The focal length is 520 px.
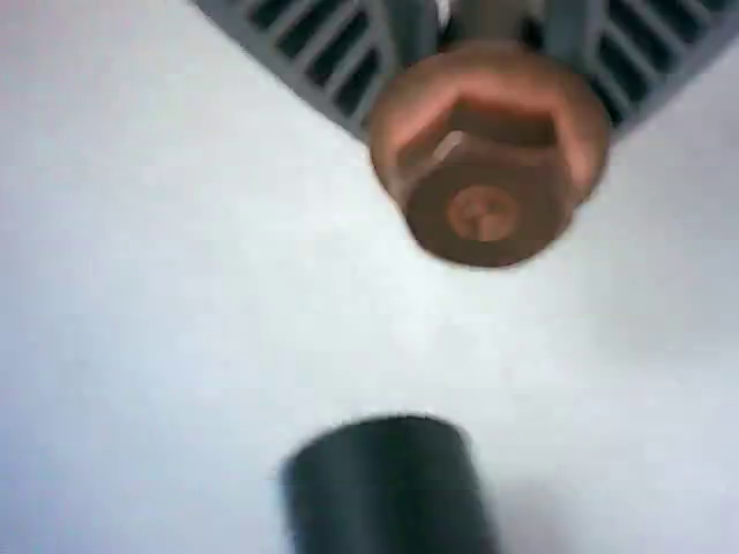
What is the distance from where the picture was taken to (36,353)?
0.182 meters

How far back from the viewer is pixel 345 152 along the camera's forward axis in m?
0.154

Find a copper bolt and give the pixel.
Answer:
(491, 162)

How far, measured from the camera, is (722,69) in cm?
14.8

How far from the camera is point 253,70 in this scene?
141mm

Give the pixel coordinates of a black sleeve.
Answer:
[387, 486]

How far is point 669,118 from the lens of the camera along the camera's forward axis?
0.154 meters
